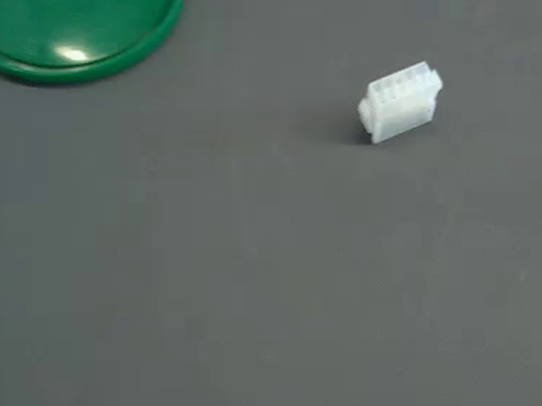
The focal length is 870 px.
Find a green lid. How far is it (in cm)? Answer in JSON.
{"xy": [56, 5], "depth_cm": 33.6}
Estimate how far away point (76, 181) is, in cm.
31.0
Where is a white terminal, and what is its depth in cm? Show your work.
Pixel: (400, 102)
Edges: (360, 118), (443, 85)
Apparent span = √((443 - 360)² + (118 - 85)²) = 89 px
Actual span ≈ 3.2 cm
Depth = focal length · actual span / apparent span = 870 · 3.2 / 89 = 31.3 cm
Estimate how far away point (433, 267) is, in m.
0.306
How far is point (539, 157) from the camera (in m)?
0.328
